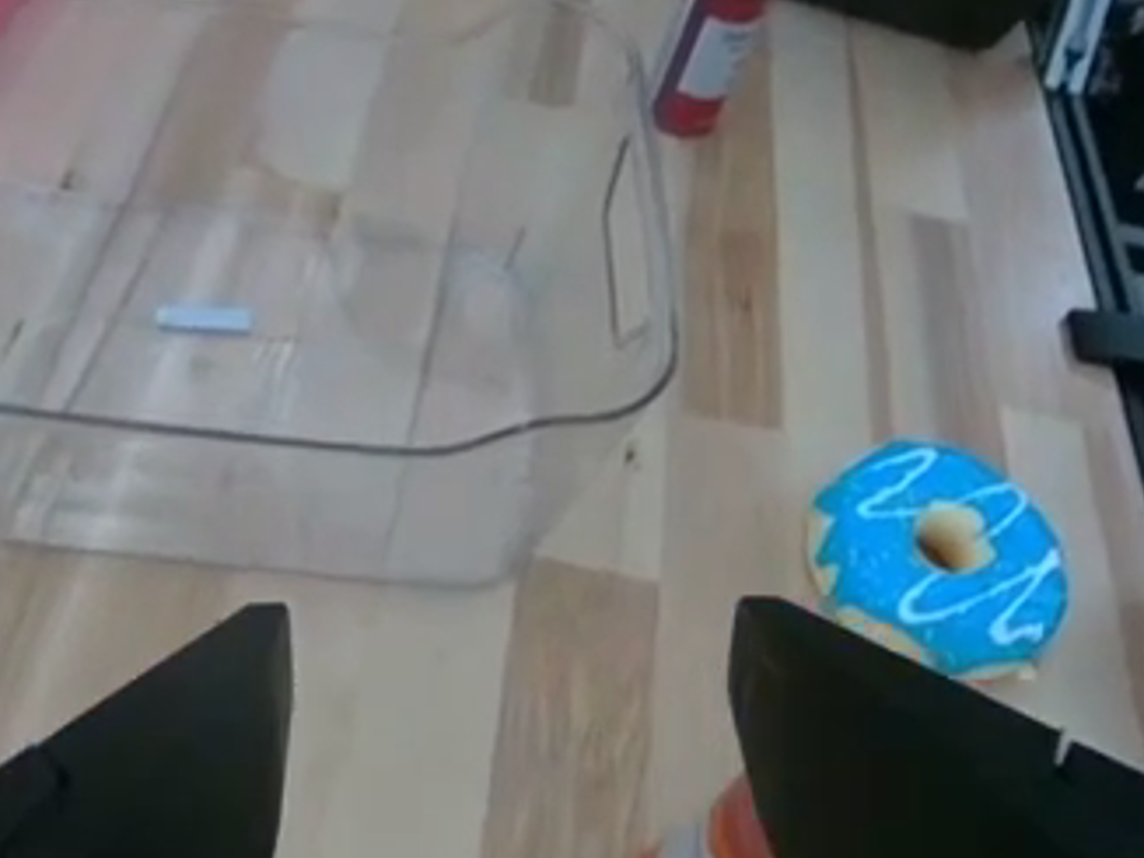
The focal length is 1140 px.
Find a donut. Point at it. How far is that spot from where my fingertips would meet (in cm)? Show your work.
Where the fingertips would meet: at (528, 651), depth: about 11.0 cm
Donut: at (932, 548), depth: about 37.2 cm
Forward = object depth - fingertip depth = 37.2 - 11.0 = 26.2 cm
Right of the fingertips: about 15.7 cm
Down from the fingertips: about 1.2 cm
Distance = sqrt(forward^2 + right^2 + down^2) = sqrt(26.2^2 + 15.7^2 + 1.2^2) = 30.6 cm
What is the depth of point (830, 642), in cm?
9.4
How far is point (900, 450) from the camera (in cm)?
38.2
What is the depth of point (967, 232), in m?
0.495
